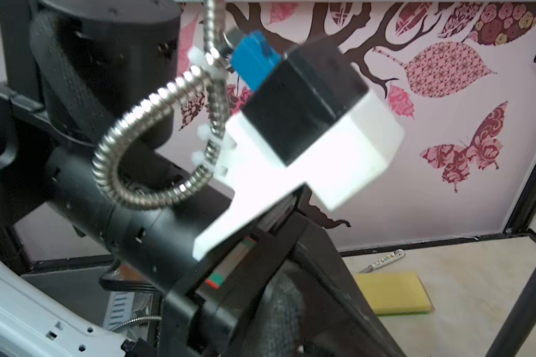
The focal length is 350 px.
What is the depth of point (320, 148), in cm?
11.3
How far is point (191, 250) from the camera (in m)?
0.165
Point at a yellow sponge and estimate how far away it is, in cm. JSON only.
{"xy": [394, 294], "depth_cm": 59.8}
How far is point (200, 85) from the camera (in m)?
0.124
